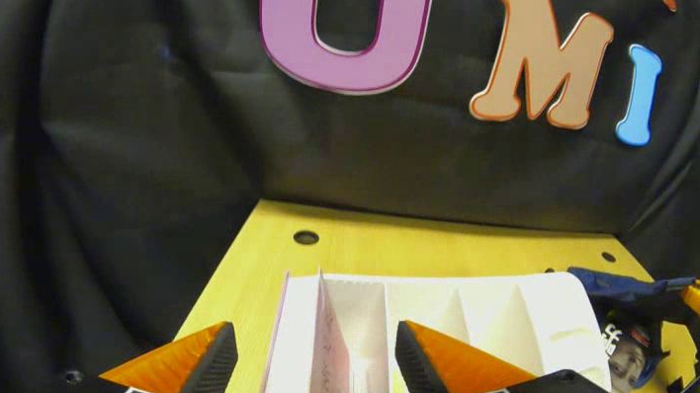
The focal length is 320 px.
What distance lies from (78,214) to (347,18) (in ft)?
1.988

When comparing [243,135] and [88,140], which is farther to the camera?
[243,135]

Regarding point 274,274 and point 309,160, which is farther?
point 309,160

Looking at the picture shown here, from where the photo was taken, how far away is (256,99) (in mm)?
512

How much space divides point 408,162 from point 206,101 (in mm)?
404

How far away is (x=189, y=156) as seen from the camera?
0.550 m

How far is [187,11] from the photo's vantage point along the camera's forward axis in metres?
0.390

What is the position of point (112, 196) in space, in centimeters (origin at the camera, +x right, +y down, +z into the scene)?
(-43.6, 0.5, 46.5)

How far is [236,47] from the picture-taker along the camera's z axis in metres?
0.444

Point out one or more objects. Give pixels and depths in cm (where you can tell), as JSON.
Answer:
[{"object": "pink-and-white book", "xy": [306, 368], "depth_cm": 16.3}, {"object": "schoolbag", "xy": [617, 281]}, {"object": "white bookshelf", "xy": [489, 311], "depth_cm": 33.9}]

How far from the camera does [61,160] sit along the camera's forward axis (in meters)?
0.372

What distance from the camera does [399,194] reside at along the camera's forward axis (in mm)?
665

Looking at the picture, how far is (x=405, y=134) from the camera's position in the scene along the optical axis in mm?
554

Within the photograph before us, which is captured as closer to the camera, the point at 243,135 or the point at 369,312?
the point at 369,312

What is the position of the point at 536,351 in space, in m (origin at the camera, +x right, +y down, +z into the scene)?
(0.194, 0.177, 0.244)

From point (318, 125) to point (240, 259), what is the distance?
30.2 cm

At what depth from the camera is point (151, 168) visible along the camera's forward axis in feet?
1.654

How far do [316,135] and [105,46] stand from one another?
0.431m
